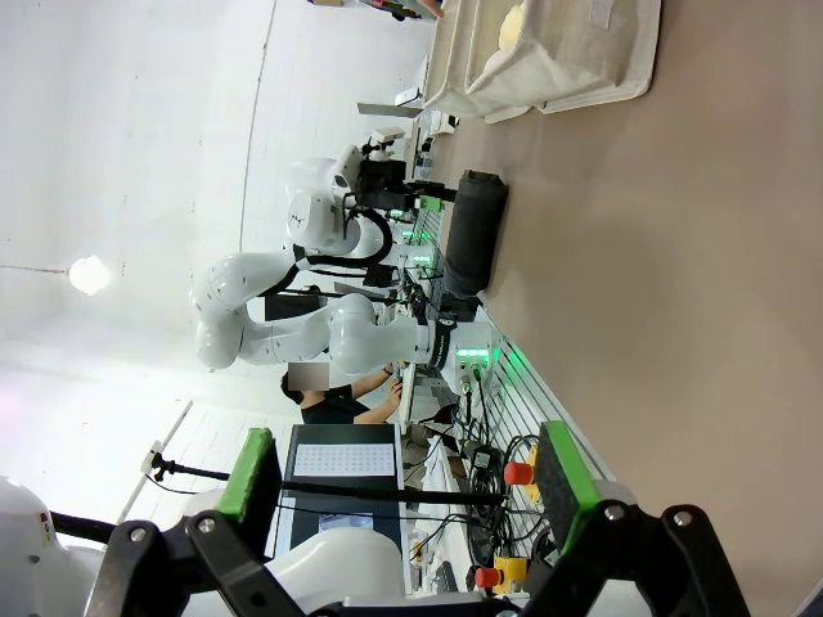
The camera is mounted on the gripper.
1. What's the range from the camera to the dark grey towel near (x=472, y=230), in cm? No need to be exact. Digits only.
73
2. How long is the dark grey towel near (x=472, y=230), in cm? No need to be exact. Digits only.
22
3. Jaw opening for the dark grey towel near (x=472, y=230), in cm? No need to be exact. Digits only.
8
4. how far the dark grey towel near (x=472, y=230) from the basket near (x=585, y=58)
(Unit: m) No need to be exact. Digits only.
0.40
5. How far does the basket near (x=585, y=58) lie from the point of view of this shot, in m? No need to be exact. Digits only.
0.34
